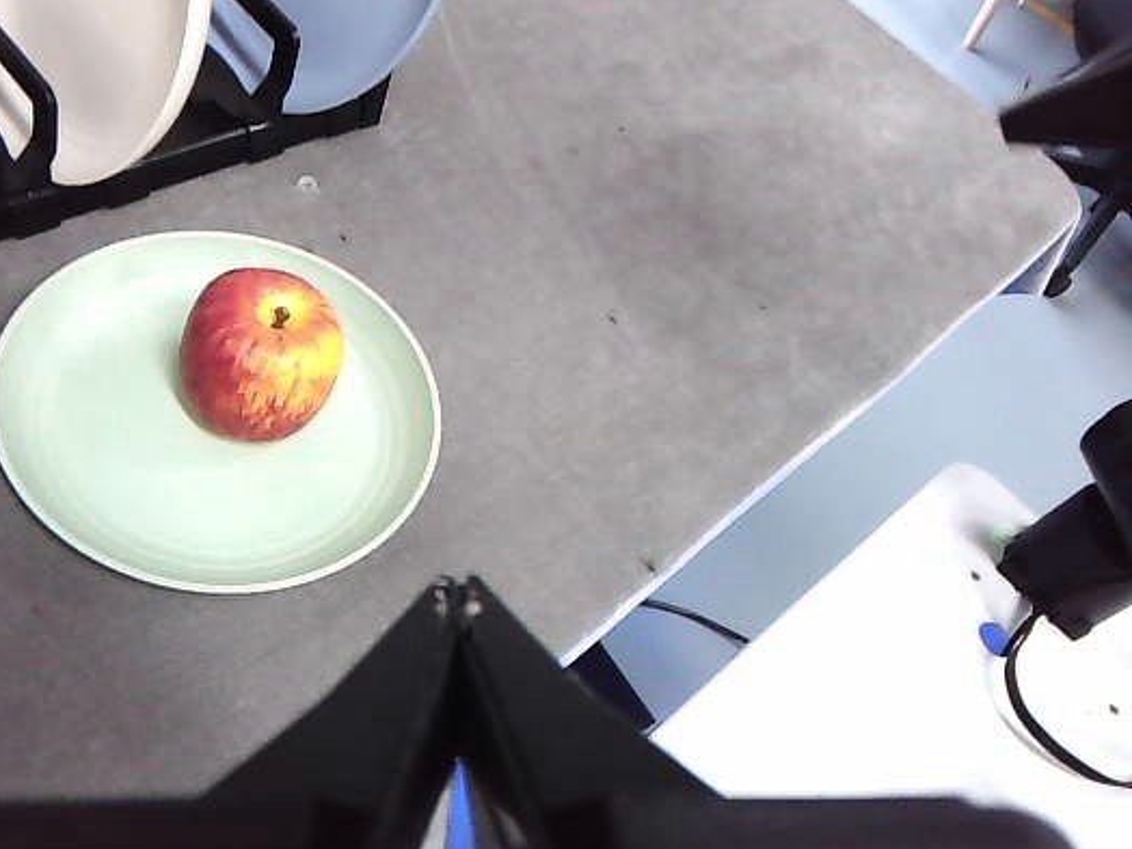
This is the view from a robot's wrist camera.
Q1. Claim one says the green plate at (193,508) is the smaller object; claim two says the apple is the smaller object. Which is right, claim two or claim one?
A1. claim two

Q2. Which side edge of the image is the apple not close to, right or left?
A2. right

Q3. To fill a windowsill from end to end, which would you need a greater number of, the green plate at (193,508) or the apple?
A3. the apple

